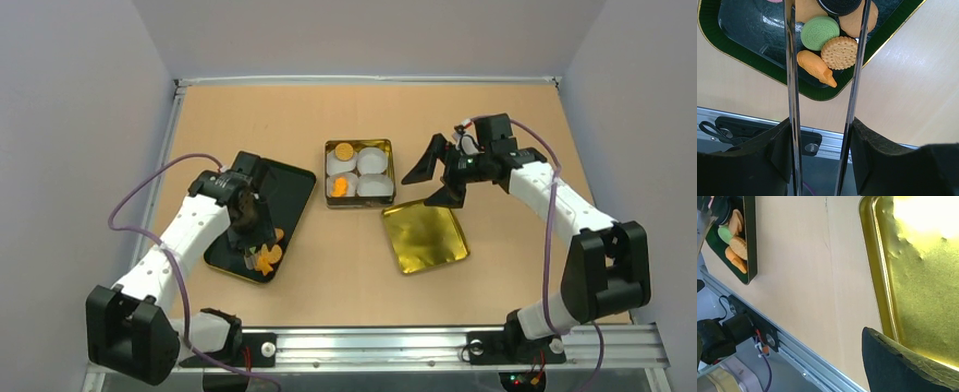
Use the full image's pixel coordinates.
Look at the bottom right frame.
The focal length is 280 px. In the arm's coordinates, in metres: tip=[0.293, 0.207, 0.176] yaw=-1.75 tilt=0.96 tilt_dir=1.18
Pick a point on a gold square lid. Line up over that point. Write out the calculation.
Gold square lid: at (958, 269)
Where the gripper would land: (937, 250)
Error right in the image ≈ 0.019 m
Error up in the image ≈ -0.008 m
Image right, in the arm's axes = (cos(yaw), sin(yaw)) = (cos(-1.75), sin(-1.75)) = (-0.178, -0.984)
Image up, in the arm's axes = (-sin(yaw), cos(yaw)) = (0.984, -0.178)
Move = error right × image right + error up × image up = 0.019 × (-0.178, -0.984) + (-0.008) × (0.984, -0.178) = (-0.011, -0.017) m
Target = tip + move = (0.293, 0.207) + (-0.011, -0.017) = (0.282, 0.190) m
Distance to move = √((-0.011)² + (-0.017)²) = 0.02025 m
Already lined up (within 0.02 m)? 0.02025 ≥ 0.02, so no
